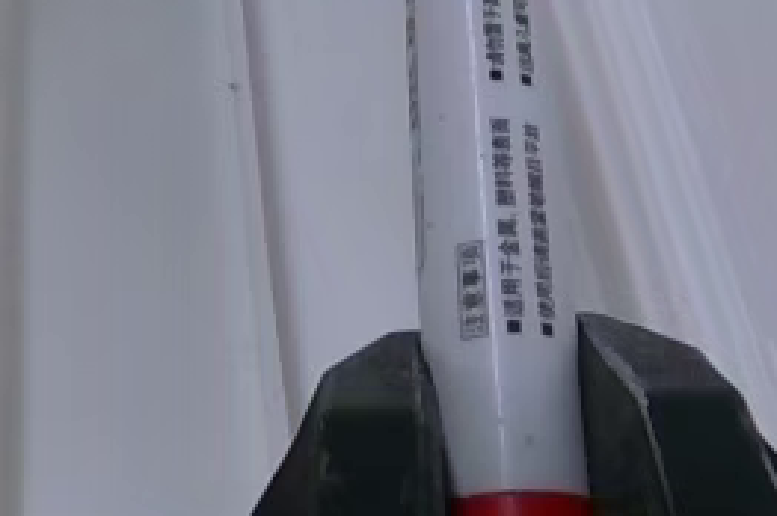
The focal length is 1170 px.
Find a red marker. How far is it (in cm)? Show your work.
Pixel: (484, 123)
Opposite edges: (419, 295), (566, 284)
Size in the image = √((566 − 419)² + (295 − 284)²) = 147 px
Real size ≈ 1.2 cm
Depth = focal length × real size ÷ size in the image = 1170 × 1.2 ÷ 147 = 9.6 cm
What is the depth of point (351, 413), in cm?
7.8
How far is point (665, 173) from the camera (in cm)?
16.7
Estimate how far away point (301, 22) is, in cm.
18.4
